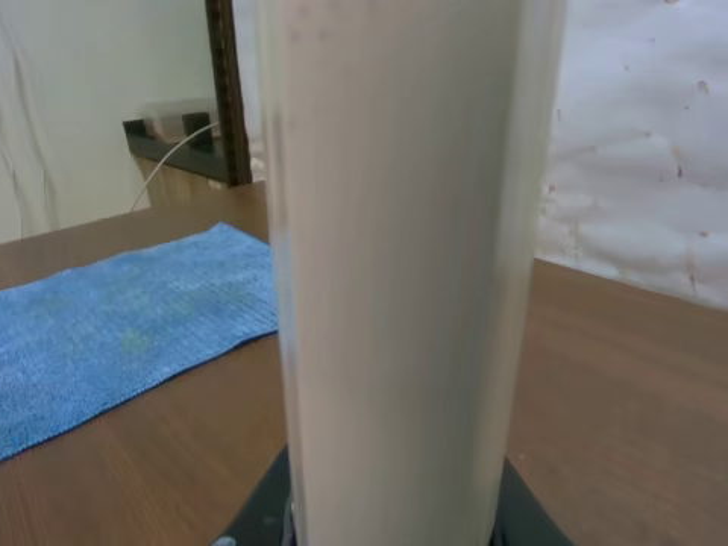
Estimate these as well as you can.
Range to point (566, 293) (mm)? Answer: ~457 mm.
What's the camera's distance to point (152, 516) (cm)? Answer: ~27.1 cm.
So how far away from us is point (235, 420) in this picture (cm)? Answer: ~33.5 cm.
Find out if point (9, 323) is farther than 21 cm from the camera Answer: Yes.
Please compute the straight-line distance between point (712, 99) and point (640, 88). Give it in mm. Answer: ~56 mm.
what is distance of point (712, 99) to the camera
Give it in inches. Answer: ~14.8 in.
